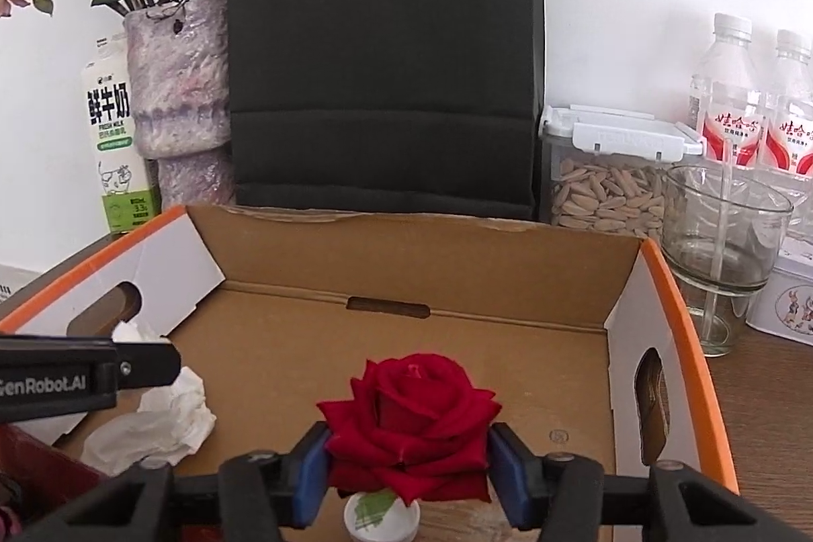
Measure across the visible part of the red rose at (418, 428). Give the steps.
True size ≈ 4.0 cm
Edge pixels: (331, 431), (489, 426)
Size in the image = √((489 − 331)² + (431 − 426)²) = 158 px
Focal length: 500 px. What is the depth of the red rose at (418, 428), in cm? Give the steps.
Distance from the camera = focal length × true size ÷ size in the image = 500 × 4.0 ÷ 158 = 12.7 cm
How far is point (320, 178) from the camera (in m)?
0.39
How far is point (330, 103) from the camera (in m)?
0.35
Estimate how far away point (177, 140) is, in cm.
39.1
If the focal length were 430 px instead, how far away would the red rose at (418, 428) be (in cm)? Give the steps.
Distance from the camera = focal length × true size ÷ size in the image = 430 × 4.0 ÷ 158 = 10.9 cm
